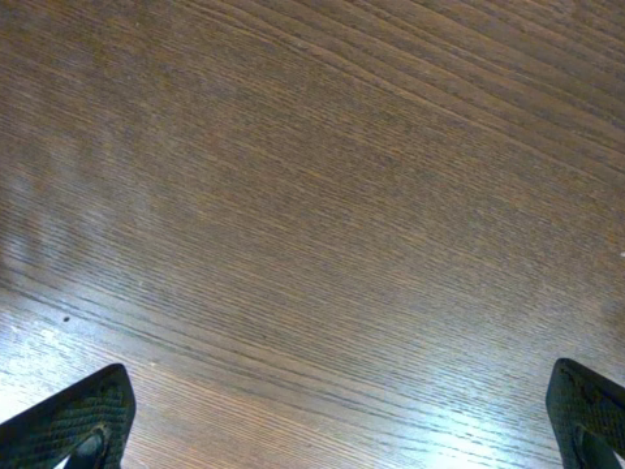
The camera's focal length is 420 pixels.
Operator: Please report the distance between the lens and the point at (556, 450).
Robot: 8.3 in
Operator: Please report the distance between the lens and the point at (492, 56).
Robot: 6.6 in
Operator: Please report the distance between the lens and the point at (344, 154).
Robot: 7.4 in
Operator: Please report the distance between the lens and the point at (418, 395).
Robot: 8.5 in
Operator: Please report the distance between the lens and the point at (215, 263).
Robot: 8.4 in
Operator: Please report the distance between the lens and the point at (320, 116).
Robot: 7.3 in
